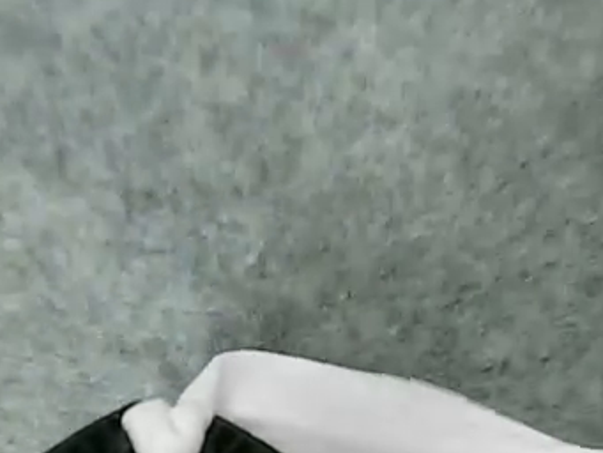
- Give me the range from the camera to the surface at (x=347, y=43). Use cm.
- Approx. 12.1 centimetres.
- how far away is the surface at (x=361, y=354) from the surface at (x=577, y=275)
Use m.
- Approx. 0.036 metres.
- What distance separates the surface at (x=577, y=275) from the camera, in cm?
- Approx. 13.4 centimetres.
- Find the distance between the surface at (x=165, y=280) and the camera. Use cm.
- Approx. 12.8 centimetres.
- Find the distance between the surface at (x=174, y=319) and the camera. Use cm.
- Approx. 13.0 centimetres.
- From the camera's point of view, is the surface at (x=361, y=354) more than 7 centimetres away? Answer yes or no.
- Yes.
